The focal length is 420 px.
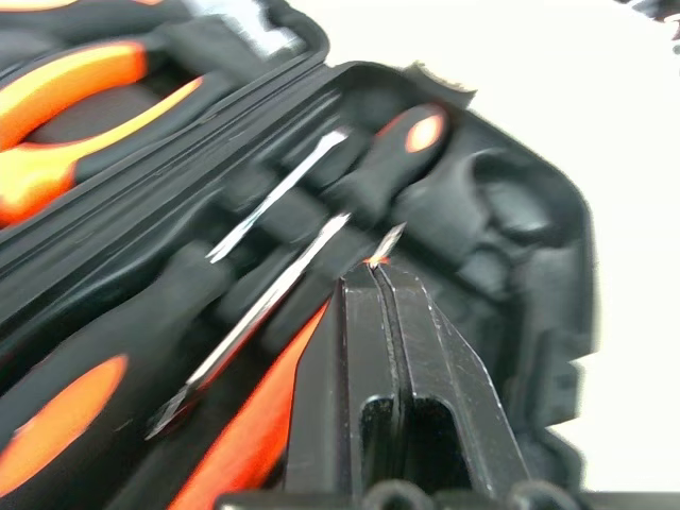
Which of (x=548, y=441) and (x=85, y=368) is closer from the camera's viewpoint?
(x=85, y=368)

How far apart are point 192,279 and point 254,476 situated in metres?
0.053

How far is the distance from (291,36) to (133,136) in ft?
0.353

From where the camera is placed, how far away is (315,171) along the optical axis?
0.169 metres

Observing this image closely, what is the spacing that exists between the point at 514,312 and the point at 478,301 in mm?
14

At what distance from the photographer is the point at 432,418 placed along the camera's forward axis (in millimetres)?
58

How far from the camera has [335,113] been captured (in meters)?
0.196

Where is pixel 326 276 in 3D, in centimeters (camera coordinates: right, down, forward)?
(-0.4, 0.6, 13.3)

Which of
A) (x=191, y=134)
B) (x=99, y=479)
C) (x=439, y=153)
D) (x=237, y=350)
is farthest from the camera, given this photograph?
(x=439, y=153)

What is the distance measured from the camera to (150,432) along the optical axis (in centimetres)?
10.0

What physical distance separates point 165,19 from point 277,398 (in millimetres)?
177

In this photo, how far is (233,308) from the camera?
0.396ft

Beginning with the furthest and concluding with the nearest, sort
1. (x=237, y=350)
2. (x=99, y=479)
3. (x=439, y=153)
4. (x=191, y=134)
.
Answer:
1. (x=439, y=153)
2. (x=191, y=134)
3. (x=237, y=350)
4. (x=99, y=479)

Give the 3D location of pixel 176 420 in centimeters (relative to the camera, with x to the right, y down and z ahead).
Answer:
(-4.0, 4.0, 10.2)

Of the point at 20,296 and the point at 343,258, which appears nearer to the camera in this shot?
the point at 20,296

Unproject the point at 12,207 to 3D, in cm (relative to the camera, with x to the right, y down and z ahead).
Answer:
(-8.7, -1.3, 11.0)

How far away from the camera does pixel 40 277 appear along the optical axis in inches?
3.91

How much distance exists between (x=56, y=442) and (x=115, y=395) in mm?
13

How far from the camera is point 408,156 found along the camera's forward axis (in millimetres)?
178

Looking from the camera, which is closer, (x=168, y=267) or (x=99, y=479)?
(x=99, y=479)

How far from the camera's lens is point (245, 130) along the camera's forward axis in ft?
0.501

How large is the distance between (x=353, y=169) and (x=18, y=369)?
0.131 metres

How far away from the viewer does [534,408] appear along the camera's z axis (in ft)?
0.394
